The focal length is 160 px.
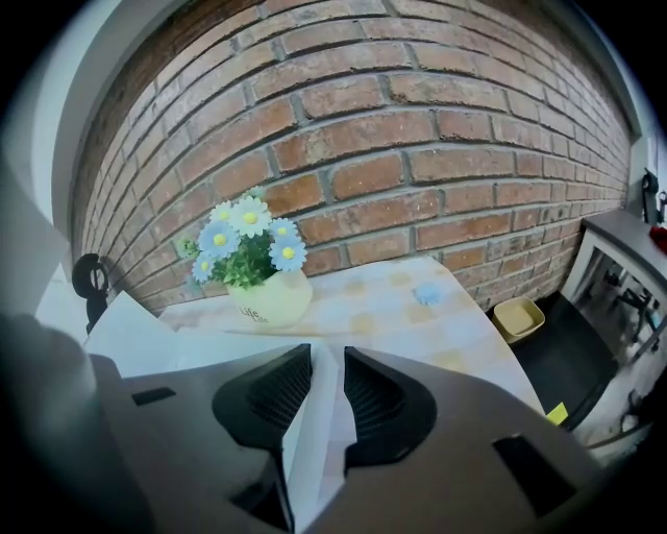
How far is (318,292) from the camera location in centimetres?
25.9

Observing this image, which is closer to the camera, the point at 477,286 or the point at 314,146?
the point at 314,146

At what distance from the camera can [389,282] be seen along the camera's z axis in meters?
0.234

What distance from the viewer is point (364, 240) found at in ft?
0.848

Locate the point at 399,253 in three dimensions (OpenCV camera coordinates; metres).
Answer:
(0.121, -0.026, 0.269)

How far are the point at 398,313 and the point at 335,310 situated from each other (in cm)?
8.6

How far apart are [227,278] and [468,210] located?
373 mm

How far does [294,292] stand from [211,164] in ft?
0.827

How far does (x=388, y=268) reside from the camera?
26.0 centimetres

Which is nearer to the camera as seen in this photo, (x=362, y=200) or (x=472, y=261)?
(x=362, y=200)

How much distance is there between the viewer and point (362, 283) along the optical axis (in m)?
0.248

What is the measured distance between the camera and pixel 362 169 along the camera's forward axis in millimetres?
201

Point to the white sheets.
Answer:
[314,438]

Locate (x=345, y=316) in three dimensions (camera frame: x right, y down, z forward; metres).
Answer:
(0.017, 0.064, 0.205)

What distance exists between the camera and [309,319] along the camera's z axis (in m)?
0.217

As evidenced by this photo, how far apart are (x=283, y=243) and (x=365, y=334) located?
0.446ft

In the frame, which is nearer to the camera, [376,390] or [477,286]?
[376,390]

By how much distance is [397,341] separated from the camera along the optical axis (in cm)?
15.6
